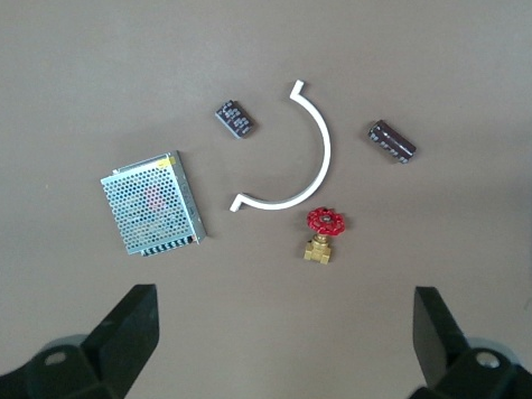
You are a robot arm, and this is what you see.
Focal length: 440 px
jaw tips to the brown capacitor forward along the approach axis = 16.3 inches
depth at the small dark block = 22.7 inches
fingertips to the valve along approach axis = 16.0 inches
the valve offset left or right of the fingertips = 0.9 inches right
the small dark block sideways distance from gripper = 3.7 inches left
